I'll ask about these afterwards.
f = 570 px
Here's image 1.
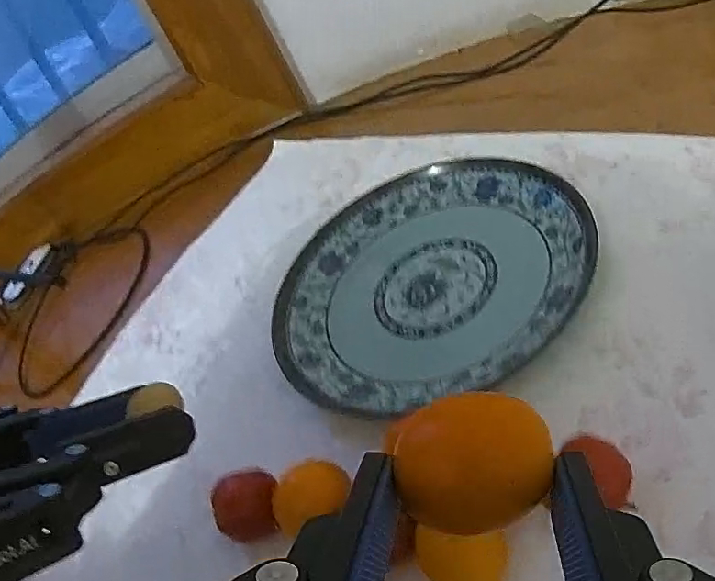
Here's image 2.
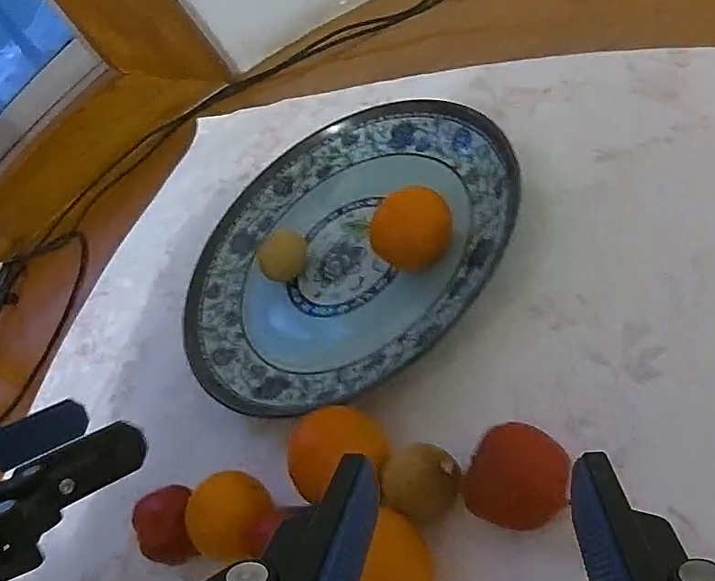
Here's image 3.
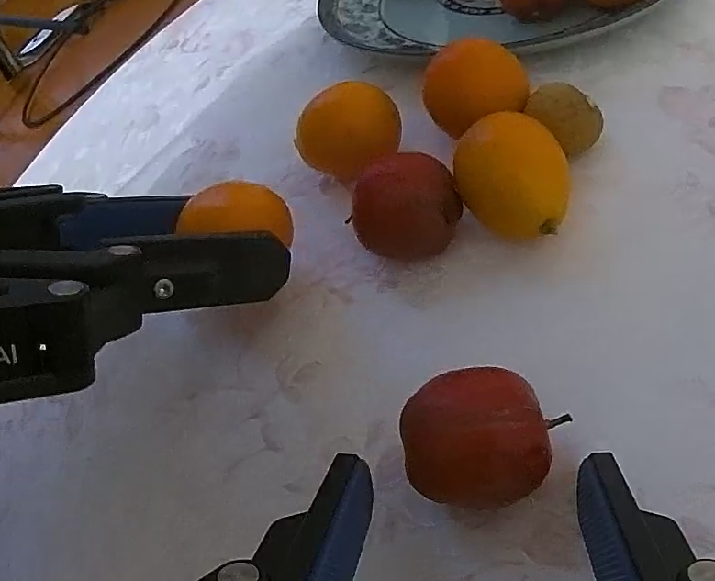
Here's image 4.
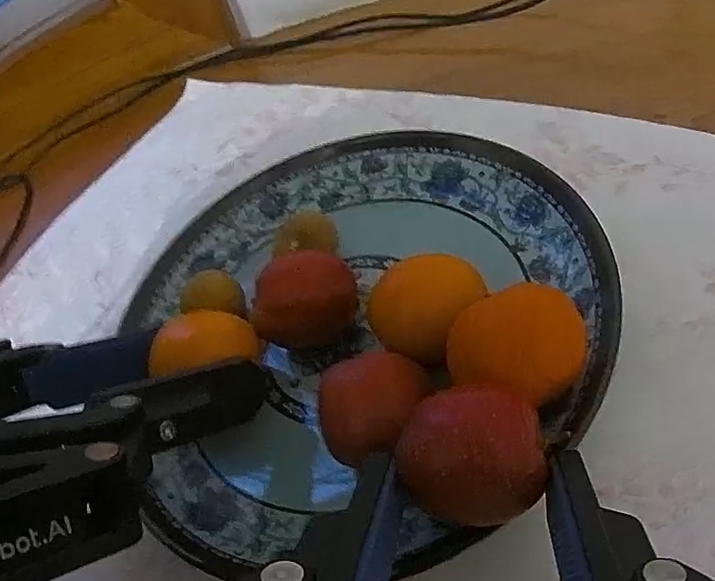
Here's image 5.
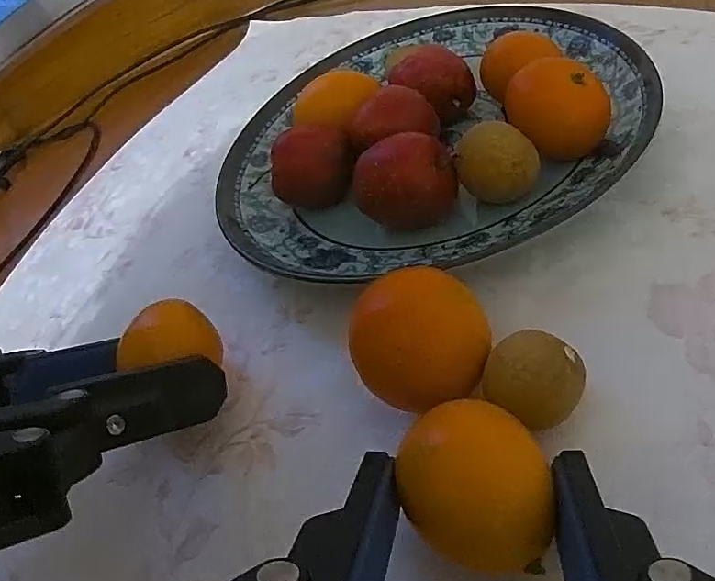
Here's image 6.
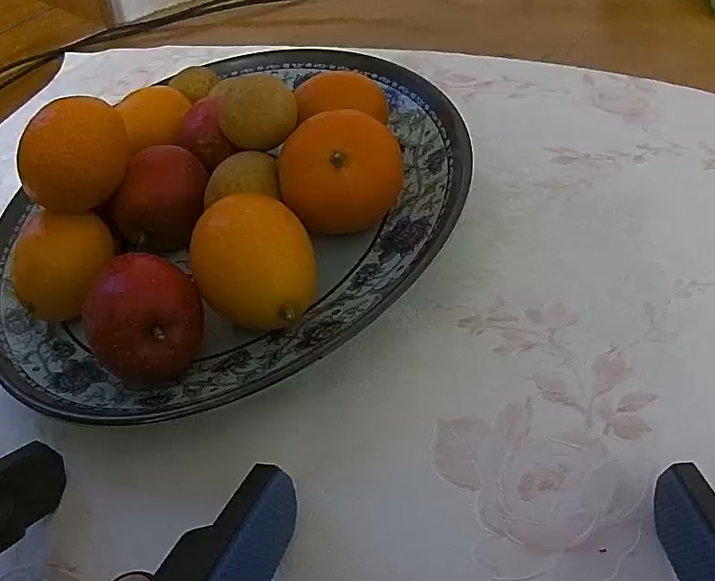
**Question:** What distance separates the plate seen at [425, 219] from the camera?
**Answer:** 15.9 cm.

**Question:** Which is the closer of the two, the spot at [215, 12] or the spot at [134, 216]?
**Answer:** The spot at [134, 216].

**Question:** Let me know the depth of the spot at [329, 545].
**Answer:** 11.5 cm.

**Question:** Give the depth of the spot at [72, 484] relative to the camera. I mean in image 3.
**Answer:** 17.9 cm.

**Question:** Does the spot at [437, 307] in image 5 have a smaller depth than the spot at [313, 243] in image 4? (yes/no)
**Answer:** Yes.

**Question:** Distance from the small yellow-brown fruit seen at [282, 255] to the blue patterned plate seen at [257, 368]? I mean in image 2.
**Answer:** 5.2 cm.

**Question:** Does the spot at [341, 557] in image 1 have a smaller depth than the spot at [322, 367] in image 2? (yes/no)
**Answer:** Yes.

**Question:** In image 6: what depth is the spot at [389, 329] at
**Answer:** 15.1 cm.

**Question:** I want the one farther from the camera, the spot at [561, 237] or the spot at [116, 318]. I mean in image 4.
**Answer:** The spot at [116, 318].

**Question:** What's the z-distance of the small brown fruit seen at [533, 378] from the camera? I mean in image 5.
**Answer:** 12.0 cm.

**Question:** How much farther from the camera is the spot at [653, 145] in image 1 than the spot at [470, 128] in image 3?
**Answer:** 13.6 cm.

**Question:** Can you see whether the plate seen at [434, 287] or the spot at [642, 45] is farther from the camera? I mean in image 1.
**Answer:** The spot at [642, 45].

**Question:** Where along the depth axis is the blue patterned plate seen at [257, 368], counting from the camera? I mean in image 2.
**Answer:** 24.8 cm.

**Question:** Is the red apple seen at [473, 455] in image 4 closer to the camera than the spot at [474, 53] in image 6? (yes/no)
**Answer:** Yes.

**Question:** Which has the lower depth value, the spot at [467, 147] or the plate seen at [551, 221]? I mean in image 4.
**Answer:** The plate seen at [551, 221].

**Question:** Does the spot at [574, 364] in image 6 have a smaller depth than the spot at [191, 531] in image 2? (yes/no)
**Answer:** Yes.

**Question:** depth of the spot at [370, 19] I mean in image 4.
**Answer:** 38.3 cm.

